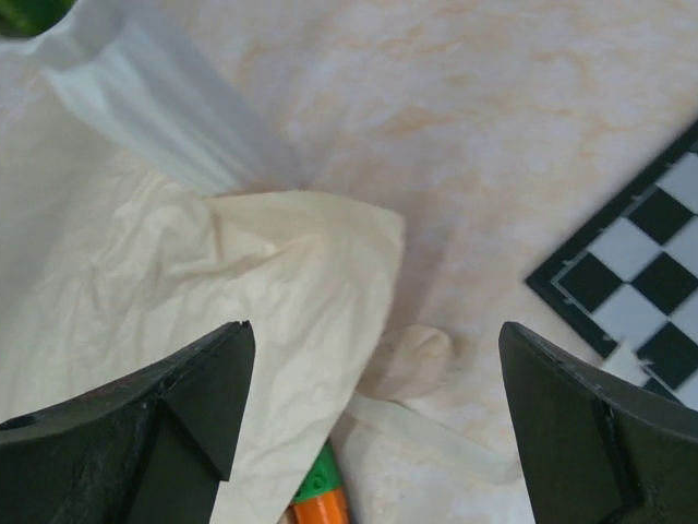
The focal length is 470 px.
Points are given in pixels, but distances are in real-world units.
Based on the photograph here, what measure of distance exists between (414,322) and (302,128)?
220 millimetres

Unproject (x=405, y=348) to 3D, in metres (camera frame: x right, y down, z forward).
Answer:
(0.046, 0.069, 0.376)

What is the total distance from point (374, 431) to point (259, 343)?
11.5cm

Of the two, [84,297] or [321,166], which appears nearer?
[321,166]

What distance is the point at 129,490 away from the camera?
79 millimetres

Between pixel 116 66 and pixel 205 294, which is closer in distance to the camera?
pixel 116 66

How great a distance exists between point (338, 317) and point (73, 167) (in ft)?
1.235

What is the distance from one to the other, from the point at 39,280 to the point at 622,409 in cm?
56.2

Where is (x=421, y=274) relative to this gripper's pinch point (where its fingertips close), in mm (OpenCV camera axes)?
(53, -11, 241)

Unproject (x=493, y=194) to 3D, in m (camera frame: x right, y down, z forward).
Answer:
(0.122, -0.056, 0.389)

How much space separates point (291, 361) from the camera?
0.365 metres

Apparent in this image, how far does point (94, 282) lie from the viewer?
19.00 inches

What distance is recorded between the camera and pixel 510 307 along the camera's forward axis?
360 mm

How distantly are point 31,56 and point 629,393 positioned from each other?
0.287m

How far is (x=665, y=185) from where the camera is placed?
0.329 m

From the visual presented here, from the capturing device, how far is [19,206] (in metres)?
0.545

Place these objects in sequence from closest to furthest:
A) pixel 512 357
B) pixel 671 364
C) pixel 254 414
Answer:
1. pixel 512 357
2. pixel 671 364
3. pixel 254 414

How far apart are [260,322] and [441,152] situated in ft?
0.699

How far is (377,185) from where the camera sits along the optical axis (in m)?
0.423

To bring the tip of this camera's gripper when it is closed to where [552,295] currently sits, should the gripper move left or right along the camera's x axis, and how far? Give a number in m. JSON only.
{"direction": "right", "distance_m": 0.141}

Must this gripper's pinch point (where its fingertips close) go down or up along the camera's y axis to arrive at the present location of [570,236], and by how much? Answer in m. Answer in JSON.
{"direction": "up", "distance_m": 0.041}

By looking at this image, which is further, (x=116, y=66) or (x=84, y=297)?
(x=84, y=297)

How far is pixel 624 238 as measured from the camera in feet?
1.079

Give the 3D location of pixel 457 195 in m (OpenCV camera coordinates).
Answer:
(0.093, -0.056, 0.398)

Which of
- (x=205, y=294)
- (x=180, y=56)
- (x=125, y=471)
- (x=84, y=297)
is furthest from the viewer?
(x=84, y=297)

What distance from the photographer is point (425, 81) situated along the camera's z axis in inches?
17.21

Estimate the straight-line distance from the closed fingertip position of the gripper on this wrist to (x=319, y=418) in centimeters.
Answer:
21.6
